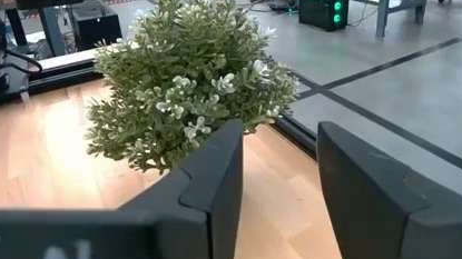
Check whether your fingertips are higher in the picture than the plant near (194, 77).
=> No.
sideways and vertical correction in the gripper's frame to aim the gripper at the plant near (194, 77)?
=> Aligning the claw with the plant near (194, 77) in the gripper's frame takes 5.0 cm left and 4.1 cm down.
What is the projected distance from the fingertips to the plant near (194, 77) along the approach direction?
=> About 17.6 cm.
